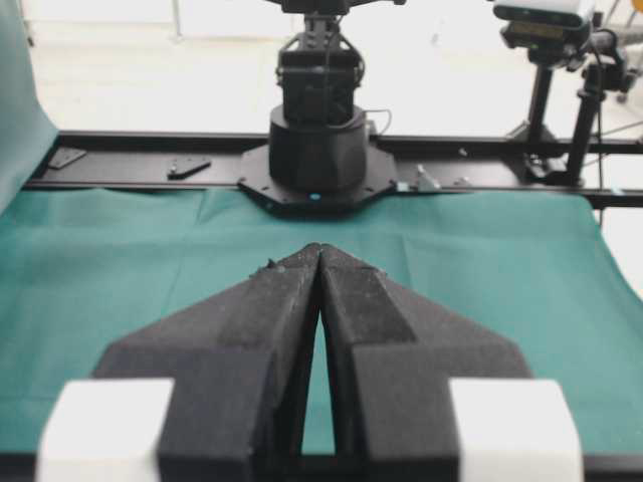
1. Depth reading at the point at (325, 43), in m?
Approximately 0.631 m.
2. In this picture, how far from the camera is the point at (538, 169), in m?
Approximately 0.781 m.
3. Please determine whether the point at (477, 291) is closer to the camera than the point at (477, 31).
Yes.
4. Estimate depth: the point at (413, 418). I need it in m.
Approximately 0.054 m.
